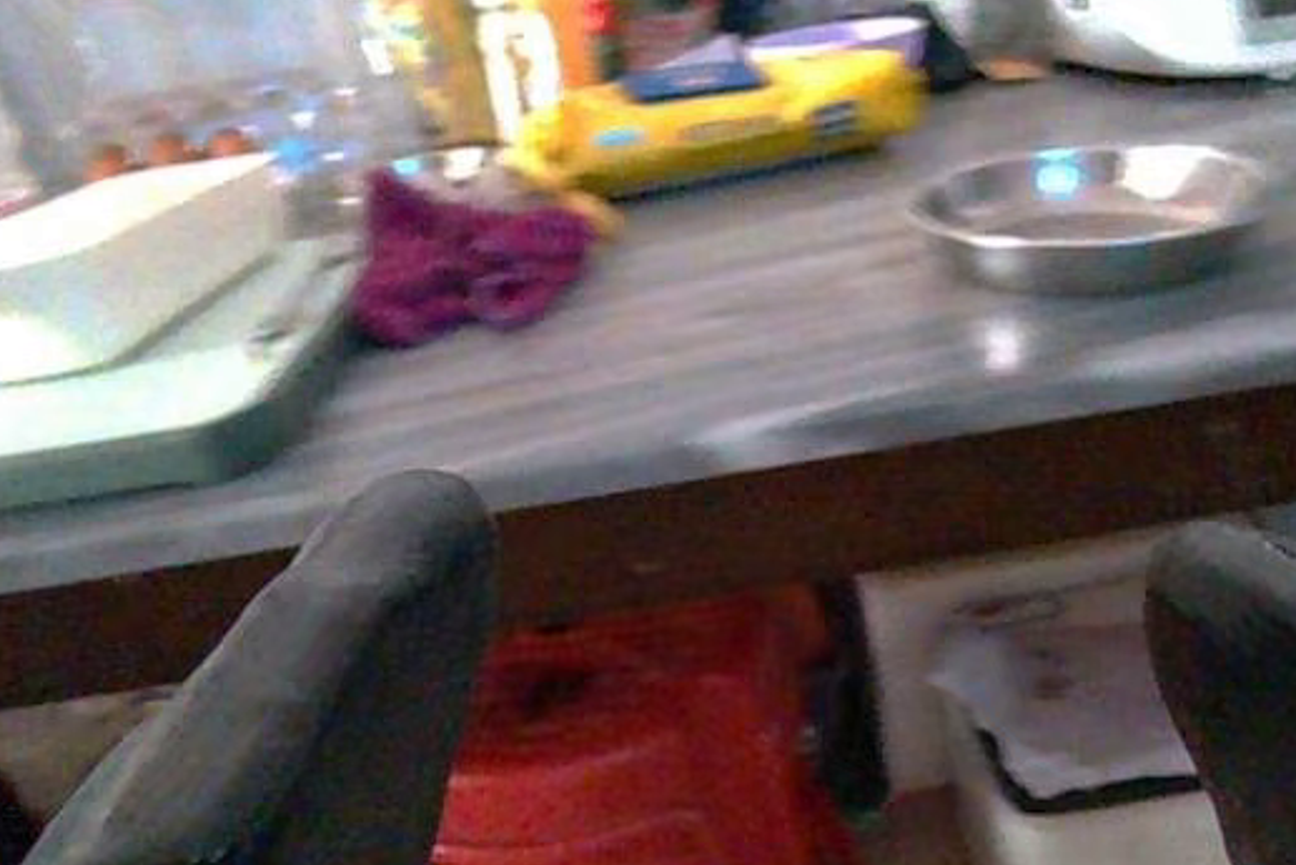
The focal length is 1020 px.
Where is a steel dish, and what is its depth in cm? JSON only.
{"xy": [1091, 206], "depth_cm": 46.1}
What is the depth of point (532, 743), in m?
0.592
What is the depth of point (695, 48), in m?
0.787
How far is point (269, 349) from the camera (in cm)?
42.4
